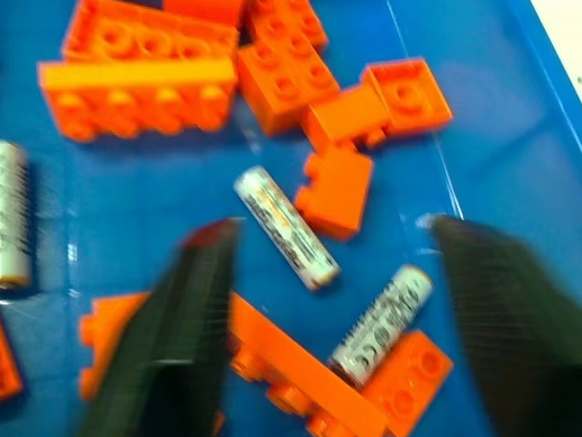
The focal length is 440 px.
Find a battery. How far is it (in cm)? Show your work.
Location: (292, 236)
Opposite edges: (245, 173), (327, 283)
Span in the image = sqrt((327 - 245)^2 + (283 - 173)^2) = 137 px
True span ≈ 4.8 cm
Depth = focal length * true span / span in the image = 440 * 4.8 / 137 = 15.4 cm
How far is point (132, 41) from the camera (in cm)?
17.1
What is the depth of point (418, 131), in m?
0.197
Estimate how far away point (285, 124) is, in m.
0.180
